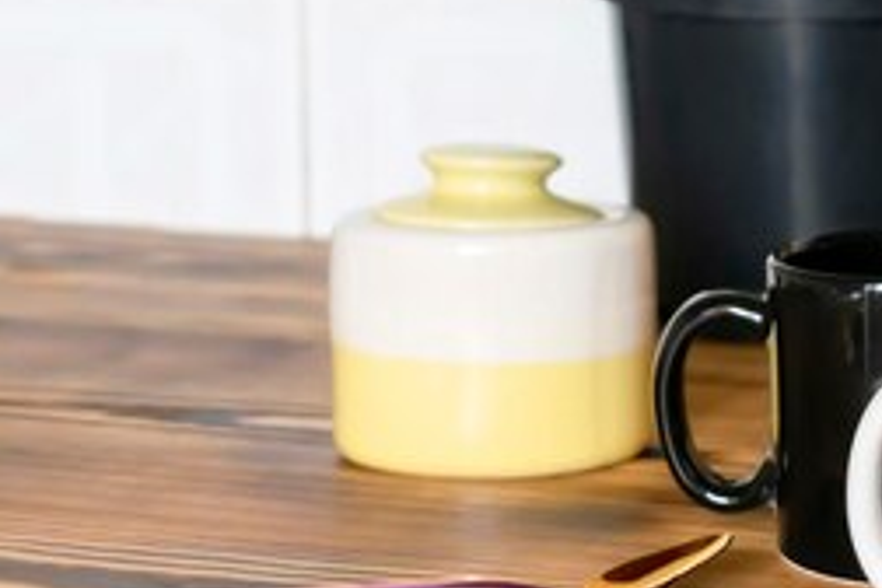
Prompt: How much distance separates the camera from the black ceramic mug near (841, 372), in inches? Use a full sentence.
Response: The depth of the black ceramic mug near (841, 372) is 44.2 inches.

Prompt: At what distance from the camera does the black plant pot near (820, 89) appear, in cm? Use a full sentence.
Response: From where the picture was taken, the black plant pot near (820, 89) is about 140.9 centimeters away.

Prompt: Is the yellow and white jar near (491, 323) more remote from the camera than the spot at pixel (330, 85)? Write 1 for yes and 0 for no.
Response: 0

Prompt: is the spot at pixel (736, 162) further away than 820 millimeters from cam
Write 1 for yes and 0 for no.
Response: 1

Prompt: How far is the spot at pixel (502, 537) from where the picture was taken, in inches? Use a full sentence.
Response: The depth of the spot at pixel (502, 537) is 46.3 inches.

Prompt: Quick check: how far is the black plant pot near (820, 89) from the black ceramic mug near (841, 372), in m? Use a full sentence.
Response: Measured point to point, the black plant pot near (820, 89) and the black ceramic mug near (841, 372) are 0.298 meters apart.

